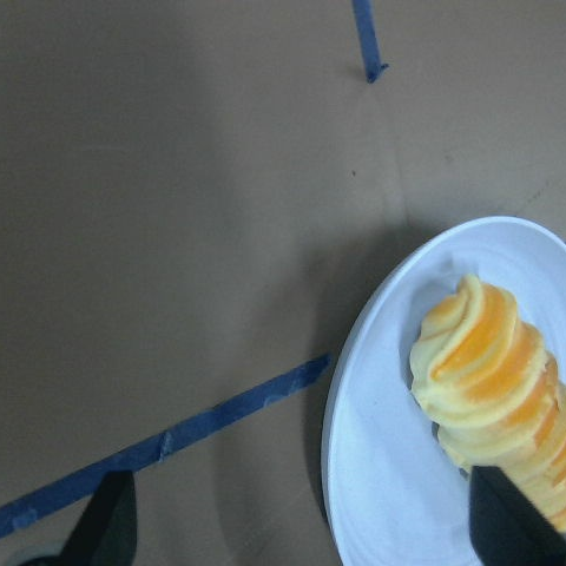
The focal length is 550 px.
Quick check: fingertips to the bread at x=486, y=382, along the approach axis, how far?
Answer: In the gripper's forward direction, the gap from the tips to the bread at x=486, y=382 measures 7 centimeters.
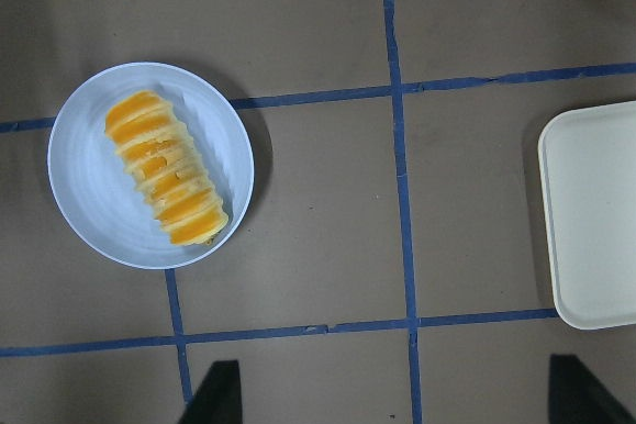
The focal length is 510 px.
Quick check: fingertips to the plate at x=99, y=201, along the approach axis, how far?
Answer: In the gripper's forward direction, the gap from the tips to the plate at x=99, y=201 measures 36 centimeters.
